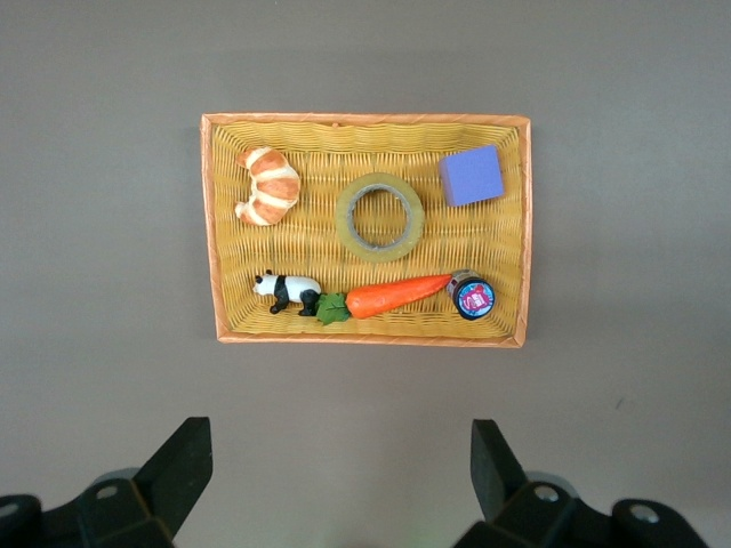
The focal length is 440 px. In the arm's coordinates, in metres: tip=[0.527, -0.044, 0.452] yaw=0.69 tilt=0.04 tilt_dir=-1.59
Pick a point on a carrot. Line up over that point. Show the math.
Carrot: at (367, 301)
Spot straight below the gripper: (370, 286)
Error right in the image ≈ -0.004 m
Error up in the image ≈ -0.019 m
Image right, in the arm's axes = (cos(yaw), sin(yaw)) = (cos(0.69), sin(0.69)) = (0.771, 0.637)
Image up, in the arm's axes = (-sin(yaw), cos(yaw)) = (-0.637, 0.771)
Move = error right * image right + error up * image up = -0.004 * (0.771, 0.637) + (-0.019) * (-0.637, 0.771) = (0.009, -0.017) m
Target = tip + move = (0.527, -0.044) + (0.009, -0.017) = (0.536, -0.061) m
Length of the move = sqrt(0.009^2 + (-0.017)^2) = 0.019 m
Lined up before the move (within 0.02 m)? 0.019 < 0.02, so yes
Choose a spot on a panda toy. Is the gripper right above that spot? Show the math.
Panda toy: at (303, 290)
Spot straight below the gripper: (370, 286)
Error right in the image ≈ -0.088 m
Error up in the image ≈ -0.001 m
Image right, in the arm's axes = (cos(yaw), sin(yaw)) = (cos(0.69), sin(0.69)) = (0.771, 0.637)
Image up, in the arm's axes = (-sin(yaw), cos(yaw)) = (-0.637, 0.771)
Move = error right * image right + error up * image up = -0.088 * (0.771, 0.637) + (-0.001) * (-0.637, 0.771) = (-0.067, -0.057) m
Target = tip + move = (0.527, -0.044) + (-0.067, -0.057) = (0.460, -0.101) m
Length of the move = sqrt((-0.067)^2 + (-0.057)^2) = 0.088 m
Lined up (within 0.02 m)? 0.088 >= 0.02, so no
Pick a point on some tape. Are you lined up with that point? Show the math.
Tape: at (374, 182)
Spot straight below the gripper: (370, 286)
Error right in the image ≈ 0.008 m
Error up in the image ≈ 0.134 m
Image right, in the arm's axes = (cos(yaw), sin(yaw)) = (cos(0.69), sin(0.69)) = (0.771, 0.637)
Image up, in the arm's axes = (-sin(yaw), cos(yaw)) = (-0.637, 0.771)
Move = error right * image right + error up * image up = 0.008 * (0.771, 0.637) + 0.134 * (-0.637, 0.771) = (-0.079, 0.108) m
Target = tip + move = (0.527, -0.044) + (-0.079, 0.108) = (0.448, 0.064) m
Length of the move = sqrt((-0.079)^2 + 0.108^2) = 0.134 m
Lined up (within 0.02 m)? 0.134 >= 0.02, so no
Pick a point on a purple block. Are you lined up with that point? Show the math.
Purple block: at (471, 171)
Spot straight below the gripper: (370, 286)
Error right in the image ≈ 0.124 m
Error up in the image ≈ 0.143 m
Image right, in the arm's axes = (cos(yaw), sin(yaw)) = (cos(0.69), sin(0.69)) = (0.771, 0.637)
Image up, in the arm's axes = (-sin(yaw), cos(yaw)) = (-0.637, 0.771)
Move = error right * image right + error up * image up = 0.124 * (0.771, 0.637) + 0.143 * (-0.637, 0.771) = (0.005, 0.189) m
Target = tip + move = (0.527, -0.044) + (0.005, 0.189) = (0.532, 0.145) m
Length of the move = sqrt(0.005^2 + 0.189^2) = 0.189 m
Lined up (within 0.02 m)? 0.189 >= 0.02, so no
